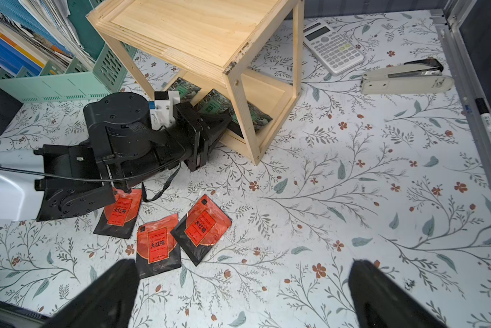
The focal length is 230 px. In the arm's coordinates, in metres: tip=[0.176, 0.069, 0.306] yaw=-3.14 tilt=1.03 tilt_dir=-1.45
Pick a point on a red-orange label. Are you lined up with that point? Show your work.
Red-orange label: at (205, 223)
Spot straight below the gripper: (283, 286)
Error right in the image ≈ -0.133 m
Error up in the image ≈ 0.090 m
Image right, in the arm's axes = (cos(yaw), sin(yaw)) = (cos(-3.14), sin(-3.14)) = (-1.000, -0.002)
Image up, in the arm's axes = (-sin(yaw), cos(yaw)) = (0.002, -1.000)
Move = error right × image right + error up × image up = -0.133 × (-1.000, -0.002) + 0.090 × (0.002, -1.000) = (0.133, -0.090) m
New position = tip + move = (0.176, 0.069) + (0.133, -0.090) = (0.309, -0.021) m
Length of the move = √(0.133² + (-0.090)²) = 0.161 m
Lined up (within 0.02 m)? 0.161 ≥ 0.02, so no
